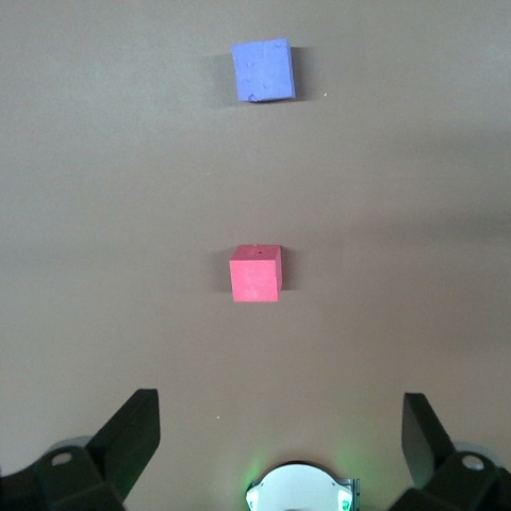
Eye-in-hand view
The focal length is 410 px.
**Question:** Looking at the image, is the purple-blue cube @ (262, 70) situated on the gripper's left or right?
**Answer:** left

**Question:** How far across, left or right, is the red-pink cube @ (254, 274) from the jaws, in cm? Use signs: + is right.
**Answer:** -5.9

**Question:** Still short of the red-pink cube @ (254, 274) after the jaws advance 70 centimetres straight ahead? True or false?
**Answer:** false

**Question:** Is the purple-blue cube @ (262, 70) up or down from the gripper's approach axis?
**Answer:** up

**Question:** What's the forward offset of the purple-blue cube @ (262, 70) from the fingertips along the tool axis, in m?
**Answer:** 0.311

